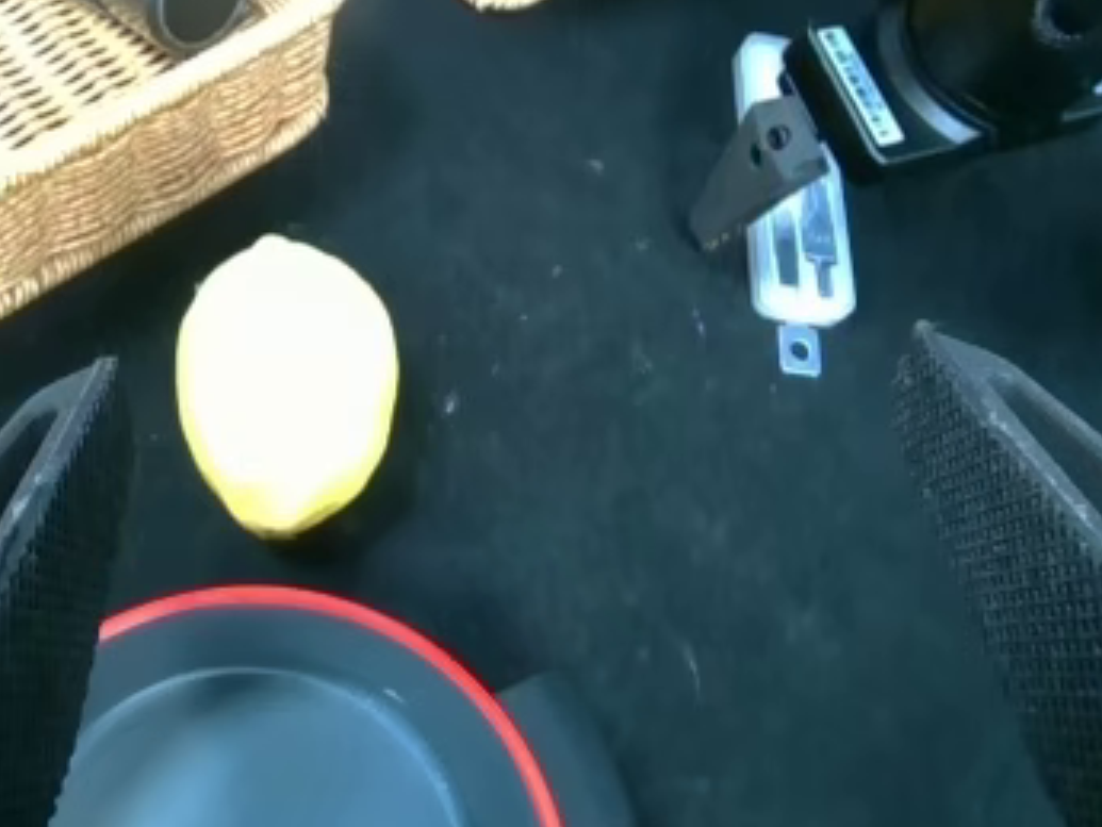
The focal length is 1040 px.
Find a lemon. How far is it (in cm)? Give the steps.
Pixel: (282, 356)
Opposite edges: (287, 241), (287, 534)
Apparent span = 534 - 241 = 293 px
True span ≈ 8.4 cm
Depth = focal length · true span / apparent span = 1040 · 8.4 / 293 = 29.8 cm
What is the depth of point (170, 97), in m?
0.29
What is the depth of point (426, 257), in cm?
36.5
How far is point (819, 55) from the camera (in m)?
0.31
